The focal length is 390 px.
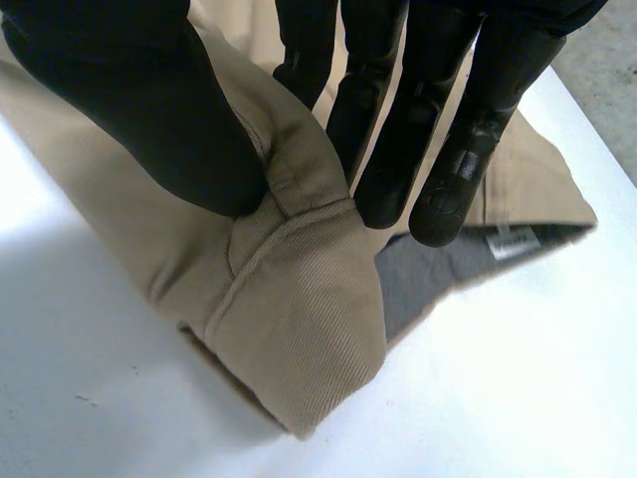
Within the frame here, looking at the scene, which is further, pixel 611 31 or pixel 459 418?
pixel 611 31

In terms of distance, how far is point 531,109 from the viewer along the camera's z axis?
0.507 metres

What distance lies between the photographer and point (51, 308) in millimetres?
134

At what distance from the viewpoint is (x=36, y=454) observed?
11.7cm

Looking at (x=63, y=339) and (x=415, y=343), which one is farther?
(x=415, y=343)

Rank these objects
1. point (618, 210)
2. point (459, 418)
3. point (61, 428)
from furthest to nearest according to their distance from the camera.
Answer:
point (618, 210) → point (459, 418) → point (61, 428)

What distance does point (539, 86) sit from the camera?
0.561 meters

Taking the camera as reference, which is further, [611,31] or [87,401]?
[611,31]

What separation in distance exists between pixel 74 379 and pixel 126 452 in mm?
29

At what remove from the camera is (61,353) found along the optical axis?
0.425ft

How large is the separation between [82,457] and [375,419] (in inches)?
4.60

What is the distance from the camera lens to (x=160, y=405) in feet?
0.447

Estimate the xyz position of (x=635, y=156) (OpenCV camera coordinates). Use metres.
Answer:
(0.488, -0.120, 0.591)

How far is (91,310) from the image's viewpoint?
0.139 m

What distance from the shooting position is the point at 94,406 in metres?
0.128

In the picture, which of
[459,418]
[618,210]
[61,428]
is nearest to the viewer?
[61,428]

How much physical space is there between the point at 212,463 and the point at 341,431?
5.7cm

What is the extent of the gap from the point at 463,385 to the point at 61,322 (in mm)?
197

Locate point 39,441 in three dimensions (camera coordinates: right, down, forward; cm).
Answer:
(-8.4, 6.3, 11.8)

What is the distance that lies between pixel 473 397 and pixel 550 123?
17.71 inches

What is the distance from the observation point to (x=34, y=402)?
0.398 feet

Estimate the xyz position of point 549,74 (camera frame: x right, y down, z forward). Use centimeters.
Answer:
(36.8, -25.3, 60.8)

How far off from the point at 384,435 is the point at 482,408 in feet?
0.244
